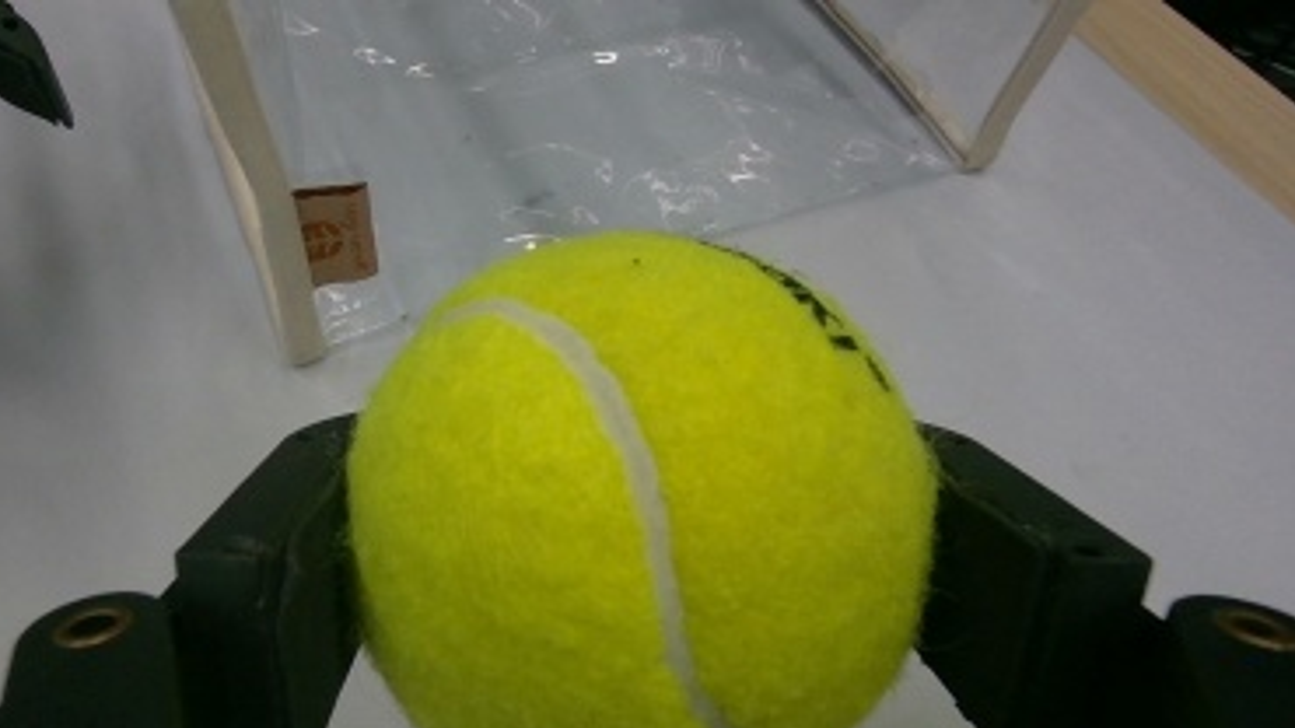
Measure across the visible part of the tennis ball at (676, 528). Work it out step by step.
Real size: about 5.7 cm
Endpoints: (351, 528), (929, 528)
Size in pixels = 929 - 351 = 578 px
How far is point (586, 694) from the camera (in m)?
0.064
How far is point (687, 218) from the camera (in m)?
0.254
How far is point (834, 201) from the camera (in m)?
0.262
